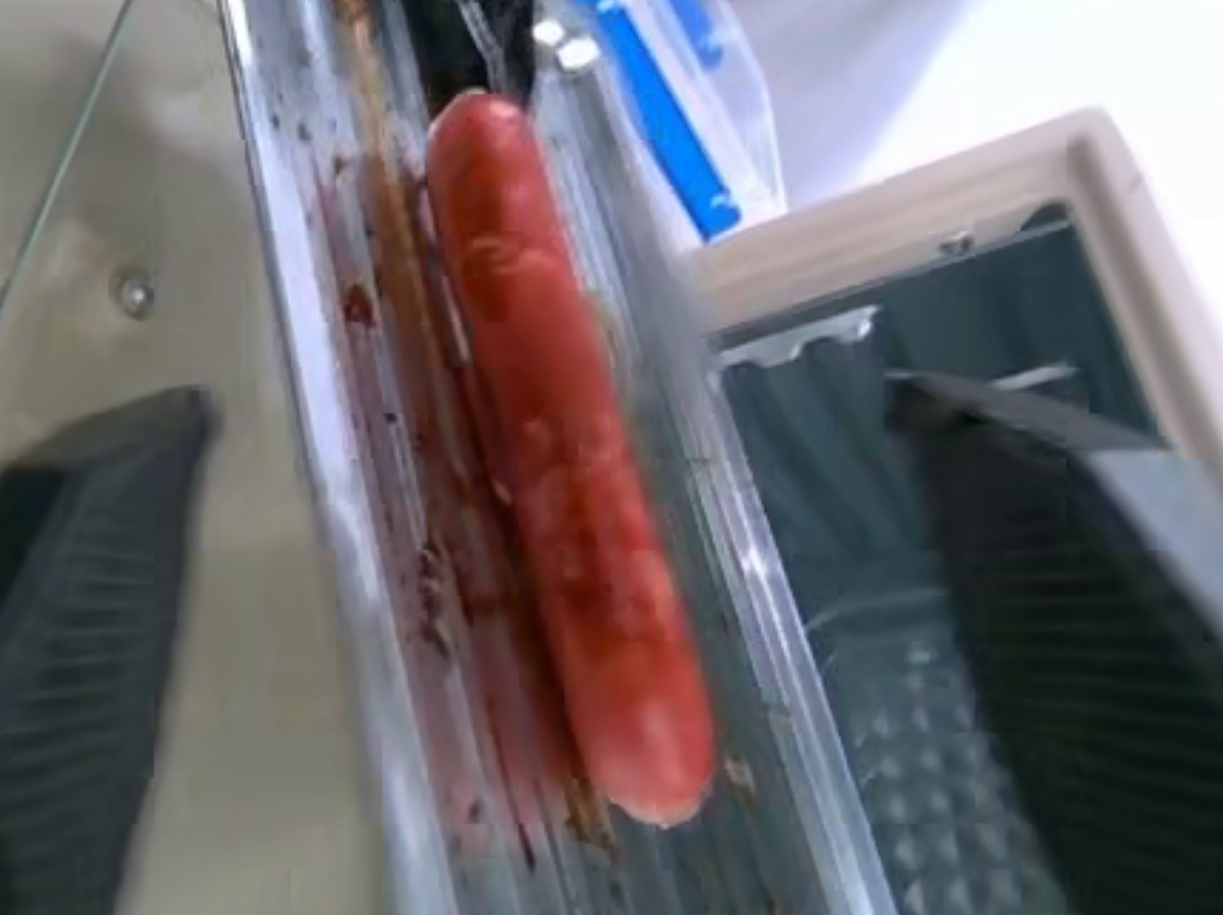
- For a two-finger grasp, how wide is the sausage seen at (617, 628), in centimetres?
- 1.7 cm
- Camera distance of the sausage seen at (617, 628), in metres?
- 0.139 m
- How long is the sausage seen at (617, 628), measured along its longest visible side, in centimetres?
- 10.7 cm
